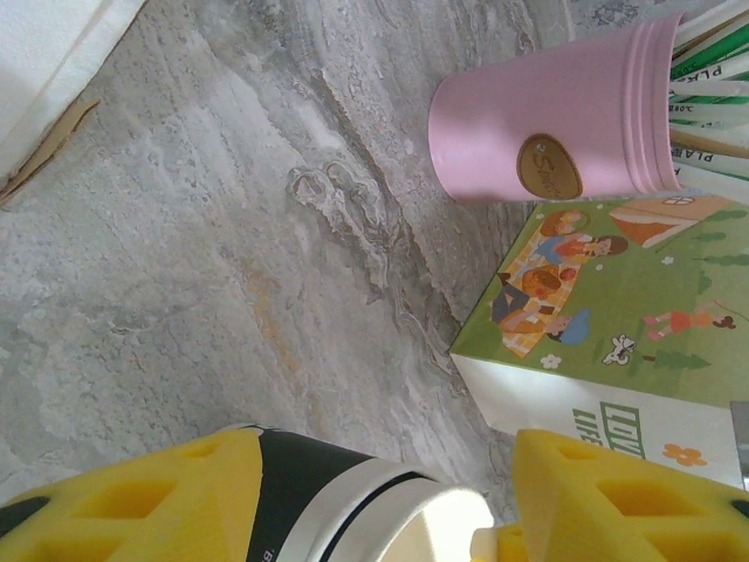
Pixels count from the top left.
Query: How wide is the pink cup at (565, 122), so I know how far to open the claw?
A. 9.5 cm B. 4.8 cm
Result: A. 9.5 cm
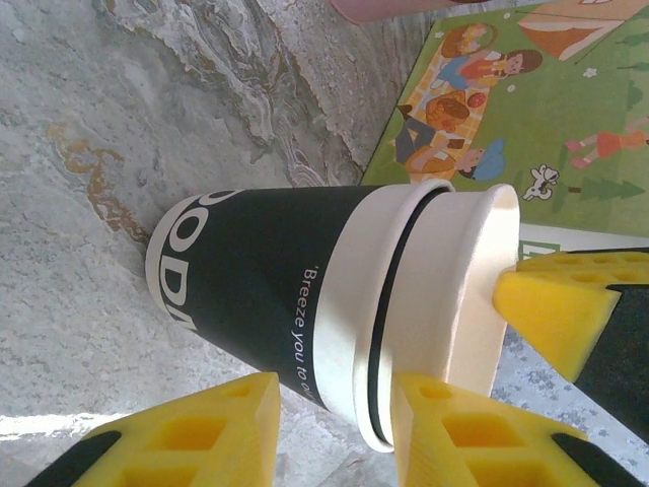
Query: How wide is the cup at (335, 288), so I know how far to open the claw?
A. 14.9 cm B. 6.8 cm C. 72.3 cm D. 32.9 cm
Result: B. 6.8 cm
